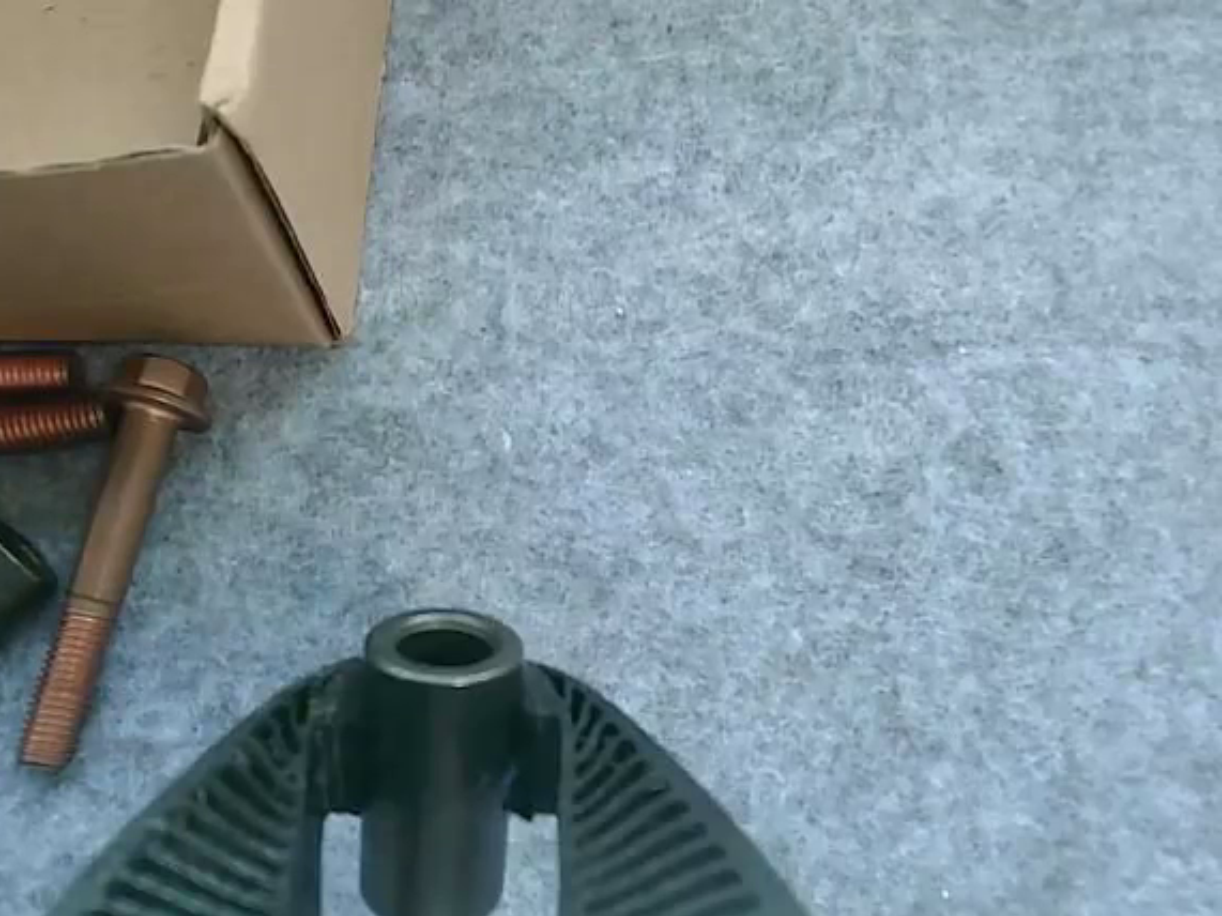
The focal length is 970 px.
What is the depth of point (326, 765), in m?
0.108
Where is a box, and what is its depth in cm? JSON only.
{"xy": [82, 170], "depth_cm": 13.1}
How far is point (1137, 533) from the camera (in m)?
0.168
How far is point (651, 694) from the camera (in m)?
0.164
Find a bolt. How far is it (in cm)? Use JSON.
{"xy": [163, 394], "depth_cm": 17.3}
